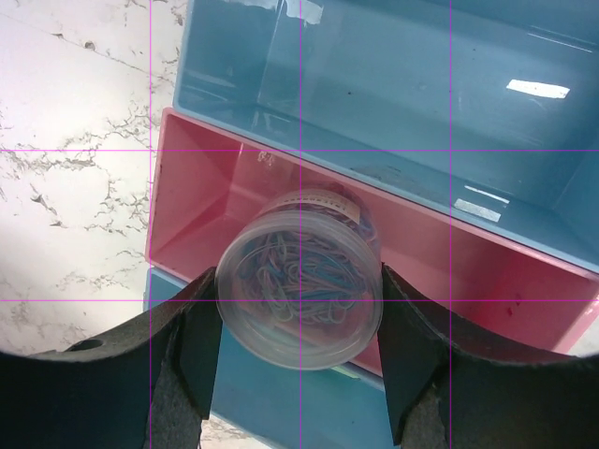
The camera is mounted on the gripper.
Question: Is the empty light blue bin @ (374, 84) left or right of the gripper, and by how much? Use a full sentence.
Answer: The left/right gap between the gripper fingers and the empty light blue bin @ (374, 84) measures 3.6 cm to the right.

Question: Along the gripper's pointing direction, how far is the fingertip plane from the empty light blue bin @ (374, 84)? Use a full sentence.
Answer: The forward distance from the fingertips along the approach axis to the empty light blue bin @ (374, 84) is 8.8 cm.

